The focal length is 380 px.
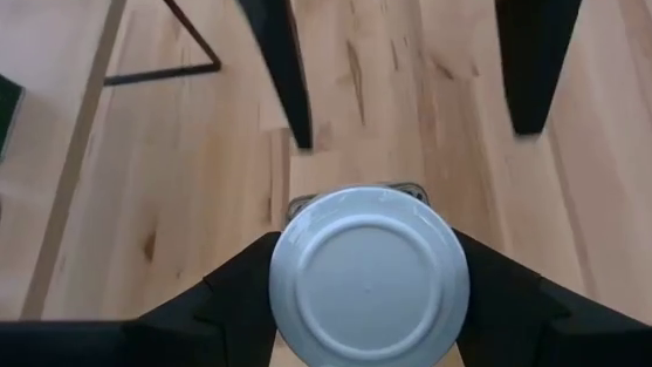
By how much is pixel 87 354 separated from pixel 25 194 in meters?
0.238

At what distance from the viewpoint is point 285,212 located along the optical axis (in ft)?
1.112

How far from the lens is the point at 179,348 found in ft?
0.145

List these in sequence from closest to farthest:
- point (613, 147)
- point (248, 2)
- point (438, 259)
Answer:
1. point (438, 259)
2. point (248, 2)
3. point (613, 147)

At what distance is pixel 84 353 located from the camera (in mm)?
35

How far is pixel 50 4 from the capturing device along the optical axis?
0.914 ft

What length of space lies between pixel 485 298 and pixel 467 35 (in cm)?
34.6

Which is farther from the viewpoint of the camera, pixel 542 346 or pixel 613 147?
pixel 613 147

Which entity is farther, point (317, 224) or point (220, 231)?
point (220, 231)

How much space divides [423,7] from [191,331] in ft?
1.333

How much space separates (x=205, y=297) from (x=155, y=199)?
1.126ft

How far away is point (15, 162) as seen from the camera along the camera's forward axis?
0.751ft

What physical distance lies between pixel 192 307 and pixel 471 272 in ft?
0.188

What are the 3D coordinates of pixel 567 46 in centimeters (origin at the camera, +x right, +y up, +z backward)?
(6.9, 3.9, -10.7)

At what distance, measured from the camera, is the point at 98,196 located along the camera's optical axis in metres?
0.392

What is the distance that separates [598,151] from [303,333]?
31.5cm

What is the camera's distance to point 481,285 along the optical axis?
3.08 inches

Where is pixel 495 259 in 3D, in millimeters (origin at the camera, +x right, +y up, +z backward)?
(37, -17, -83)

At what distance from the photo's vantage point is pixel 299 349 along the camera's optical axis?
0.083 metres

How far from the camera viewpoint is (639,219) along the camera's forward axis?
27.5 centimetres

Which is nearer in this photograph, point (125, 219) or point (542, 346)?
point (542, 346)

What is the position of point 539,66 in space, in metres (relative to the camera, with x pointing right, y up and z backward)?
(0.062, 0.034, -0.109)

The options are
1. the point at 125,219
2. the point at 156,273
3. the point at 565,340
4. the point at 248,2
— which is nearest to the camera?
the point at 565,340
